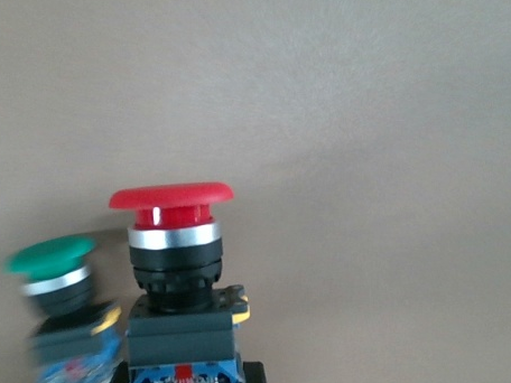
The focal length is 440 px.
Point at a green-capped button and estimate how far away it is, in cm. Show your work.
Location: (55, 258)
Endpoints: (7, 271), (95, 246)
Apparent size = √((95 - 7)² + (271 - 246)²) = 91 px
True size ≈ 4.1 cm
Depth = focal length · true size / apparent size = 440 · 4.1 / 91 = 19.8 cm
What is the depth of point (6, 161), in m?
0.217
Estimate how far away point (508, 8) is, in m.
0.212
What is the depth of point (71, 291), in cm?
20.7
